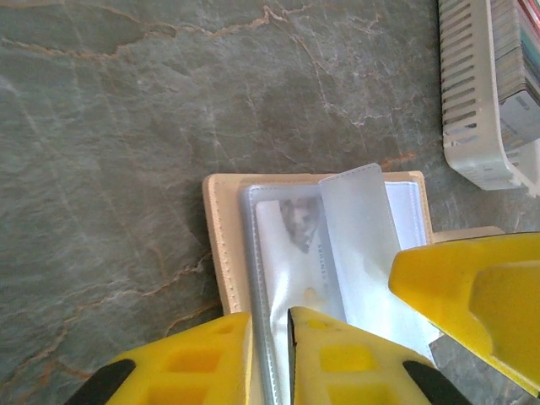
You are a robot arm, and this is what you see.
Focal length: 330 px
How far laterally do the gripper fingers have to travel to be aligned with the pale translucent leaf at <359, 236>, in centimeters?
Right 3 centimeters

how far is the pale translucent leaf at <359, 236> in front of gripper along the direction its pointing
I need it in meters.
0.04 meters

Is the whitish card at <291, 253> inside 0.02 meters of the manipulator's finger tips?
Nope

